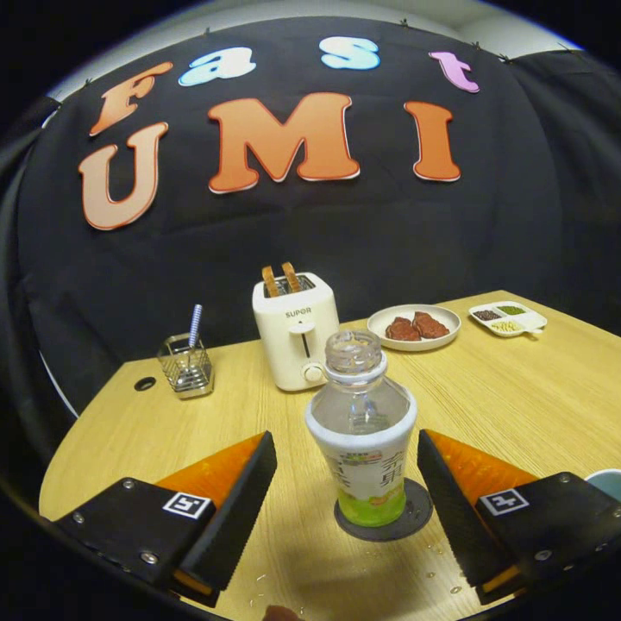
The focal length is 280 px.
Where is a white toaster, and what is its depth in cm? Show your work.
Position in the image: (295, 313)
Opposite edges: (261, 340), (337, 321)
Size in pixels = √((337 − 261)² + (340 − 321)²) = 78 px
Real size ≈ 11.5 cm
Depth = focal length × real size / size in pixels = 280 × 11.5 / 78 = 41.3 cm
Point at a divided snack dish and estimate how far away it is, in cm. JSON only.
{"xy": [506, 317], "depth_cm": 59.5}
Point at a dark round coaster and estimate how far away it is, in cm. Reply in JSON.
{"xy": [414, 518], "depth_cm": 19.7}
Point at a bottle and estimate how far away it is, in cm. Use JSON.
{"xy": [360, 412], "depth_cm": 13.1}
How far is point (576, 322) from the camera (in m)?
0.577
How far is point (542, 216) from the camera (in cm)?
83.3
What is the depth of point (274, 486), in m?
0.261
